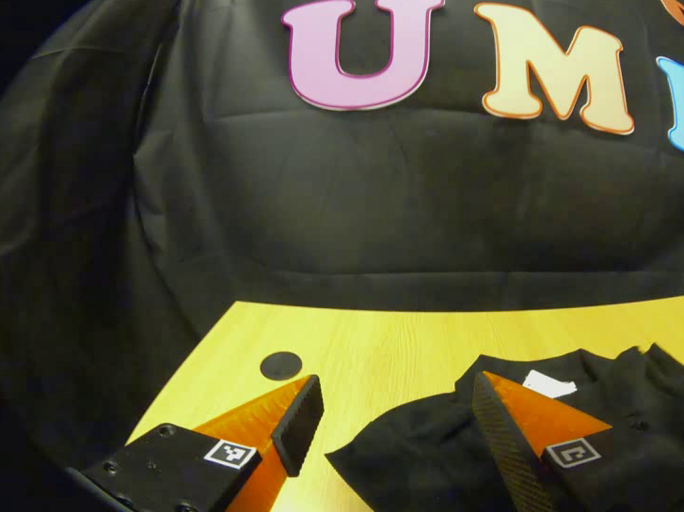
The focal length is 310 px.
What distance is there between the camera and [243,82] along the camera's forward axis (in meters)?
0.48

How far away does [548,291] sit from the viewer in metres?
0.52

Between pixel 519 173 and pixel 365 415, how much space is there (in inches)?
19.60

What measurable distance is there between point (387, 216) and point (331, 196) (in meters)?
0.11

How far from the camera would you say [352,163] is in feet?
1.64

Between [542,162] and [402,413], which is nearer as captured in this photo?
[402,413]

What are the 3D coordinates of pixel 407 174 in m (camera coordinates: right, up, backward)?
(0.111, 0.162, -0.491)

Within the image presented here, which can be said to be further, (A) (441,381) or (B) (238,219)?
(B) (238,219)

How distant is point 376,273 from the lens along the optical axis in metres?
0.57

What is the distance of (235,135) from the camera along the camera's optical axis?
523 millimetres

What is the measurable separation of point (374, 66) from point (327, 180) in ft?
0.83

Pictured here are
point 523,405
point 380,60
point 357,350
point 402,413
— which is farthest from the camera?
point 380,60

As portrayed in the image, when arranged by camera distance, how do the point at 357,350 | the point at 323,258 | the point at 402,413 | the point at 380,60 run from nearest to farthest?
the point at 402,413 → the point at 357,350 → the point at 380,60 → the point at 323,258

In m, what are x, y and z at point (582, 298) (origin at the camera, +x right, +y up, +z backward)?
(0.537, -0.115, -0.508)

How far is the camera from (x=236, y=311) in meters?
0.43

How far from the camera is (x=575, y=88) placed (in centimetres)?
34.2

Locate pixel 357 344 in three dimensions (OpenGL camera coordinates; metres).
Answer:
(0.017, -0.125, -0.358)

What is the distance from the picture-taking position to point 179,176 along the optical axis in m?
0.56

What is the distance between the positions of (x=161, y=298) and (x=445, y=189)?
0.67m

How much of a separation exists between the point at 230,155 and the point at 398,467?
0.61 meters

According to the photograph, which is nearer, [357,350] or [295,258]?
[357,350]

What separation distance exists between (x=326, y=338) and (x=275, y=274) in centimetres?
29.1

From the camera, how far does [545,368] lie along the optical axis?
0.882ft
